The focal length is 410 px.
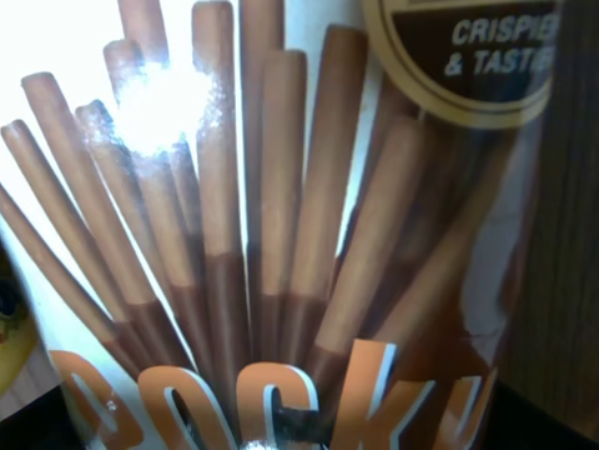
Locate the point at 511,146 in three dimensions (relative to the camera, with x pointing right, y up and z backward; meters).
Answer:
(0.024, 0.009, -0.046)

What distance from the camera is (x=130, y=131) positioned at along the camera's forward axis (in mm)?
46

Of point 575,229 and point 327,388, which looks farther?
point 575,229

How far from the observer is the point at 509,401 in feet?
0.228

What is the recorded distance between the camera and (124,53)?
4.3 centimetres

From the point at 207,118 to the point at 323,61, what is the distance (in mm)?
14

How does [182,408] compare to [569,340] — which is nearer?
[182,408]

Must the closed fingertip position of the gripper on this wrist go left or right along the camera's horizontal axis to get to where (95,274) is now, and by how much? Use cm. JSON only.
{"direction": "left", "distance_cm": 2.1}

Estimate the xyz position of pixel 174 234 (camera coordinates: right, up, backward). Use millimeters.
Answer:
(-15, -1, -48)

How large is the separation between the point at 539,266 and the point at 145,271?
7.7cm

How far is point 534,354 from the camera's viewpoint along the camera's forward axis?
3.71 inches

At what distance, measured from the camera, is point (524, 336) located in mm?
92

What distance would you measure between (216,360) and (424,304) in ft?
0.089

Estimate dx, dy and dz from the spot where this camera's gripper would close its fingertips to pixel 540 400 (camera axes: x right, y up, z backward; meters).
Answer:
(0.064, -0.009, -0.006)

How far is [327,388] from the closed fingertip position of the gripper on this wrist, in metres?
0.046

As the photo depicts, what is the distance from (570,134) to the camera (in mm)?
73

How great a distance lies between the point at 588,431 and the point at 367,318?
96 millimetres

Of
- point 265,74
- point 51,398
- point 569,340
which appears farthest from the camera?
point 569,340

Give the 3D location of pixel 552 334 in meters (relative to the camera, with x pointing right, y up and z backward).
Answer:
(0.056, -0.024, -0.092)

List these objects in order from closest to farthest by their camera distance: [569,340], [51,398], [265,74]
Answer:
[265,74], [51,398], [569,340]

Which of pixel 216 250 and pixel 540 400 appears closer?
pixel 216 250

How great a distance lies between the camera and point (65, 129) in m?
0.046

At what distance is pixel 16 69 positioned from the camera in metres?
0.045

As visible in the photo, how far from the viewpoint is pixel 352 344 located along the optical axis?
0.164 ft

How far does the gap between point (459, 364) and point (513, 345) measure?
5.0 centimetres

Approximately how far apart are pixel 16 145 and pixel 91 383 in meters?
0.034
